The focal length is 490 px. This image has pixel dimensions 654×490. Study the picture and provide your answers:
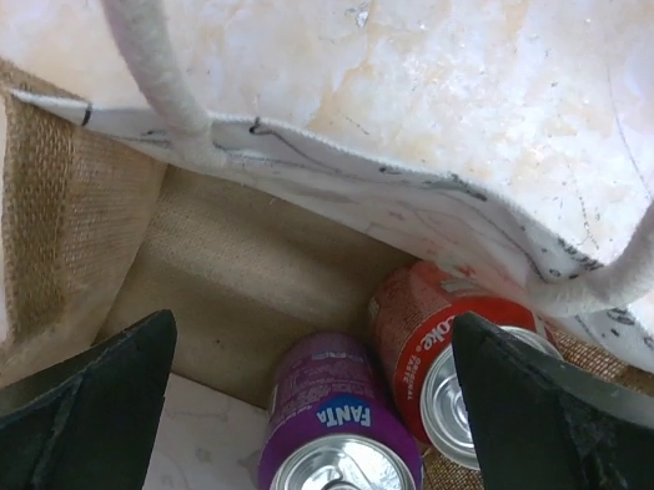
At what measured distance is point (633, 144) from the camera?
0.277m

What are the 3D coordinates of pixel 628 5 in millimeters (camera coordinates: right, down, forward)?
(161, -128, 269)

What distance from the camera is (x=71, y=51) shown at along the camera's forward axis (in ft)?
0.854

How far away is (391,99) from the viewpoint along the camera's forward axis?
0.270 m

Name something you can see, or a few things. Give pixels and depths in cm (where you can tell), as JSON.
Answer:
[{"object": "canvas bag", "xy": [56, 202], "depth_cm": 13.1}, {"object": "purple Fanta can", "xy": [340, 460], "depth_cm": 17.1}, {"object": "white handle", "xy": [149, 51], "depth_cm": 8.1}, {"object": "red Coke can", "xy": [456, 369]}]

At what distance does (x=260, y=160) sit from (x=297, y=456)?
0.346 ft

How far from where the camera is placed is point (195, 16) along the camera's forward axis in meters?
0.261

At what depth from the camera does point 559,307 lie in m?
0.142

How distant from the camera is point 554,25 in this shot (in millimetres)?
269

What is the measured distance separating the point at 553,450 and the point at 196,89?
0.243 m

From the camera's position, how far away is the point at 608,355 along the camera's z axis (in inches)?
6.25

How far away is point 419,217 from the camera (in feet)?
0.638

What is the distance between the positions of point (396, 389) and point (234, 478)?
0.098m

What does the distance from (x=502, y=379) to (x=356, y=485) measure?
0.088 m

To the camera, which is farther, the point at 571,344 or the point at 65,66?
the point at 65,66

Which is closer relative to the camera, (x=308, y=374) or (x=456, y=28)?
(x=308, y=374)

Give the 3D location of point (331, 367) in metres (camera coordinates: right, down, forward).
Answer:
(0.002, 0.055, 0.216)
